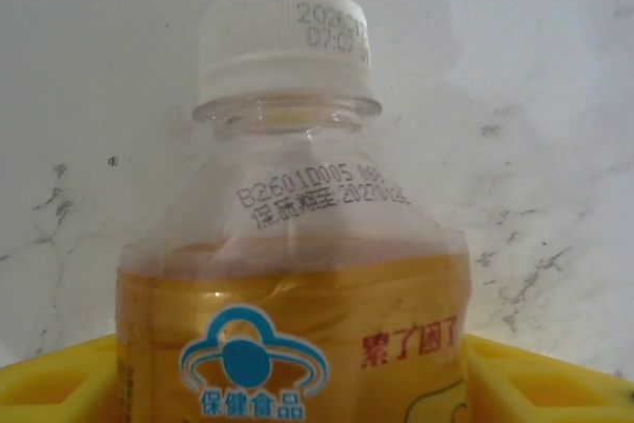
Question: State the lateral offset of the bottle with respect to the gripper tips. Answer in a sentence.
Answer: The left-right offset of the bottle with respect to the end effector is 0.001 m to the left.

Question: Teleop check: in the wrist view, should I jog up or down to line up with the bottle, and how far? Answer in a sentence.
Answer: For the arm to point straight at the bottle, its up/down shift in the gripper's own frame is 0.034 m up.

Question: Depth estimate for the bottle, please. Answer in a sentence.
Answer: The estimated depth of the bottle from the camera is 0.057 m.

